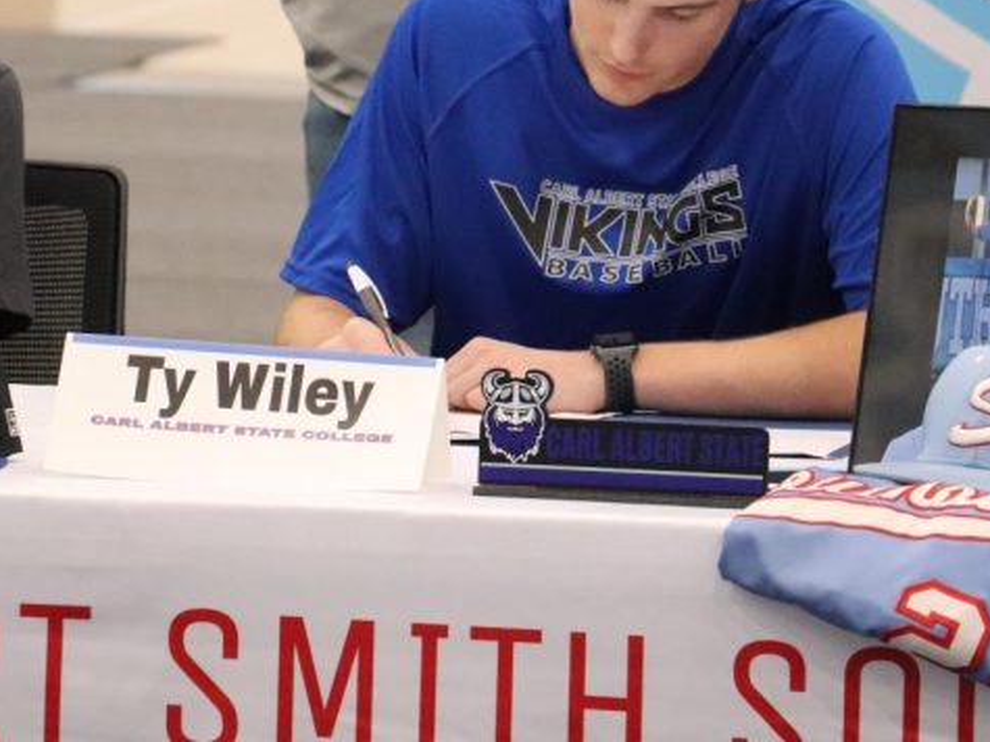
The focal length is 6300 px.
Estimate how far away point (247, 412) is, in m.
4.551
